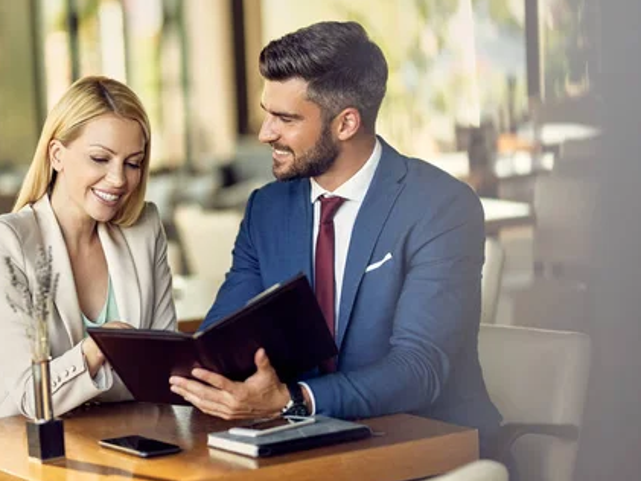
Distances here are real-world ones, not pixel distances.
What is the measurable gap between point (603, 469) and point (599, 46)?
1.04 metres

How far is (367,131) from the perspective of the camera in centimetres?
308

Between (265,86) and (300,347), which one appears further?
(265,86)

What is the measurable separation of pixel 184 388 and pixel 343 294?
576mm

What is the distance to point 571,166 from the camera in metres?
3.45

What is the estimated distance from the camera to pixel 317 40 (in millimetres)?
3023

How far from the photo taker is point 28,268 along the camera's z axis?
2781mm

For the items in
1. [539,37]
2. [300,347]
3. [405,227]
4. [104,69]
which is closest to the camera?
[300,347]

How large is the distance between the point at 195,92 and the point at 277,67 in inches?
312

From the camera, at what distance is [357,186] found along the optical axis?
303 centimetres

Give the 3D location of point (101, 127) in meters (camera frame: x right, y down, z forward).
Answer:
(-0.47, -0.25, 2.89)

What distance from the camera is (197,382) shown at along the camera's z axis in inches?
97.5

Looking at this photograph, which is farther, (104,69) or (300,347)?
(104,69)

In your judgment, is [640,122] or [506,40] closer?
[640,122]

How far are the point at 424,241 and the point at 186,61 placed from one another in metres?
8.25

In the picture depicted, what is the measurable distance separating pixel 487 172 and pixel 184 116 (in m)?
7.26

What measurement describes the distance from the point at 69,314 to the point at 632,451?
4.58 ft

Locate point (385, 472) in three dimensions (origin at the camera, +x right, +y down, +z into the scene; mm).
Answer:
(113, 401, 2302)

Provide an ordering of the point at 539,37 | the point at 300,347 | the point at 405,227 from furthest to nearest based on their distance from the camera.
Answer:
the point at 539,37
the point at 405,227
the point at 300,347

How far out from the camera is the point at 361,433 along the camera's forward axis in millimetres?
2369

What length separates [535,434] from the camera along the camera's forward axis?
10.4 ft

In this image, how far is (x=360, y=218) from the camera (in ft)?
9.72

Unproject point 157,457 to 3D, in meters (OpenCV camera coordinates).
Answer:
(-0.28, 0.37, 2.26)
